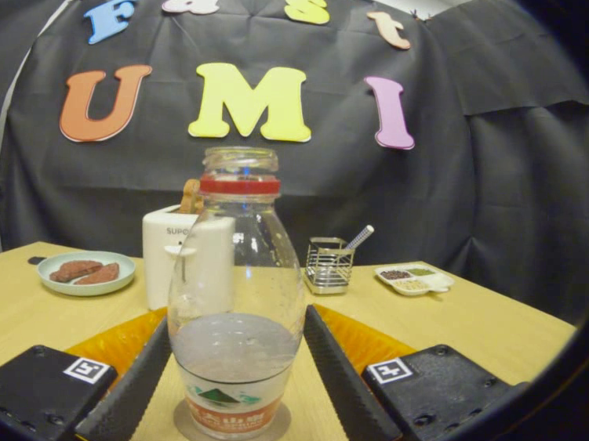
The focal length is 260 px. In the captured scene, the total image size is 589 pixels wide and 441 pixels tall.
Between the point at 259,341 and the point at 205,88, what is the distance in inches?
28.70

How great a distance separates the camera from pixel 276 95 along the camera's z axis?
0.645 metres

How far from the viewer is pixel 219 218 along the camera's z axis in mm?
100

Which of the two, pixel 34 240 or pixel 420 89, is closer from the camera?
pixel 34 240

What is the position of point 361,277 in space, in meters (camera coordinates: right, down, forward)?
(0.151, 0.141, 0.538)

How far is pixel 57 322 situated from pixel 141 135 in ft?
1.880

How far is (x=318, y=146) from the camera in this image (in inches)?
26.47

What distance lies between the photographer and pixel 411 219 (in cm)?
77.6

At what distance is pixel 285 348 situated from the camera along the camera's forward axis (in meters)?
0.105

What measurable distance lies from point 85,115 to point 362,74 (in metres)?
0.896

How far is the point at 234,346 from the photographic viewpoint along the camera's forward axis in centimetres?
9.4

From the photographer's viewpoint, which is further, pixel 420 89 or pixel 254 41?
pixel 420 89

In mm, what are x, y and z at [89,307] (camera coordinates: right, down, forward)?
(-277, 148, 255)

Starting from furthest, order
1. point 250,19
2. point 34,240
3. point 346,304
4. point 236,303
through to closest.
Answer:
point 250,19 → point 34,240 → point 346,304 → point 236,303

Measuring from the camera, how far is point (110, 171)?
0.547 meters

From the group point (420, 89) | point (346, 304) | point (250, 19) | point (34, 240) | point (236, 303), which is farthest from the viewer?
point (420, 89)

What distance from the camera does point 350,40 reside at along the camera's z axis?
2.285 feet

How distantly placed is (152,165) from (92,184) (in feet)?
0.627

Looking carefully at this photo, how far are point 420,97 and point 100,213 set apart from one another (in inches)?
44.91

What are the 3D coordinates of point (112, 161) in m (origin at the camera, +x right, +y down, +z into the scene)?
(-0.480, -0.183, 0.547)

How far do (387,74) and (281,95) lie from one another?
1.402 feet

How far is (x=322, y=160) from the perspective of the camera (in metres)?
0.675

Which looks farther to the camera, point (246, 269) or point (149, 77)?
point (149, 77)
